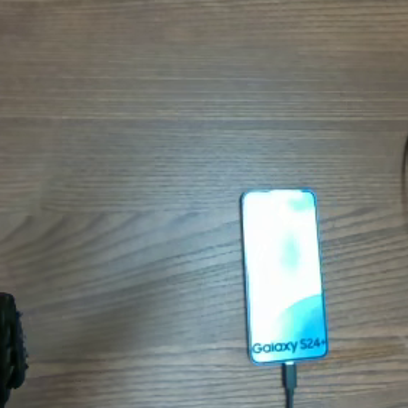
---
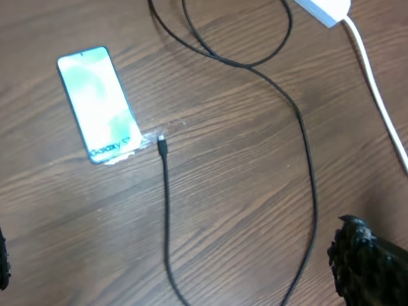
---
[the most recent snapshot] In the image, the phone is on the left.
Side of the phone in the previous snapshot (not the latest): right.
